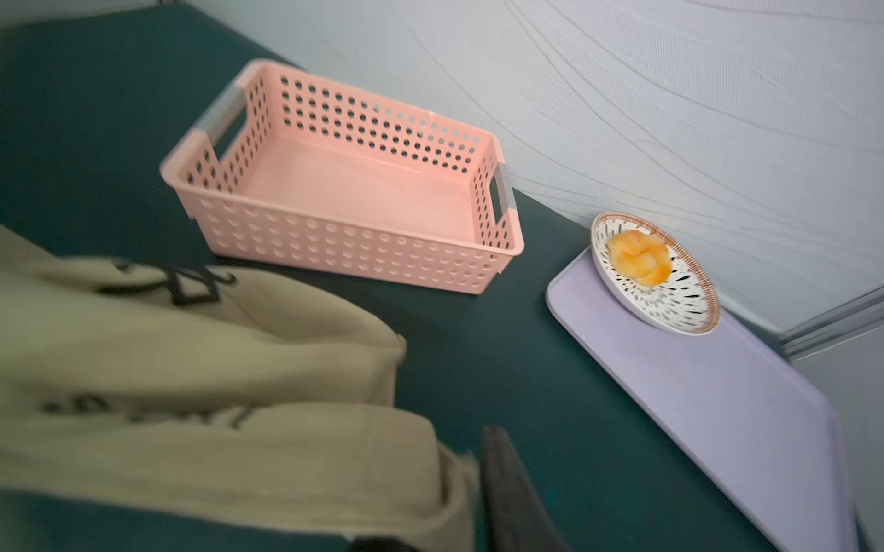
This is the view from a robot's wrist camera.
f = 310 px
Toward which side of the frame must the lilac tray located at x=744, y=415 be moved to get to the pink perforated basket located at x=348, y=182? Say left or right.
left
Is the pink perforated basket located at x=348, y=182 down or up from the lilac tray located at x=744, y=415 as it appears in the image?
up
